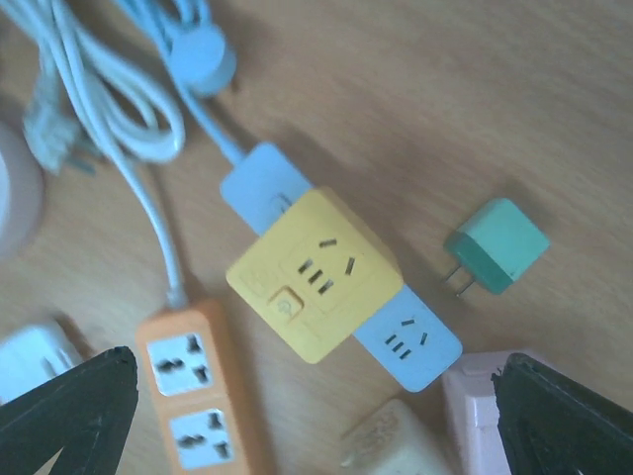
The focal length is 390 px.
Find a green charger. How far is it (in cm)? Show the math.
Position in the image: (497, 244)
Opposite edges: (465, 223), (515, 281)
Size in pixels = sqrt((515 - 465)**2 + (281 - 223)**2) = 77 px
True size ~ 4.4 cm
Distance = focal length * true size / size in pixels = 390 * 4.4 / 77 = 22.3 cm
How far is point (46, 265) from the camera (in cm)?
27.1
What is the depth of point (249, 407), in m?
0.265
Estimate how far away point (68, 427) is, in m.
0.071
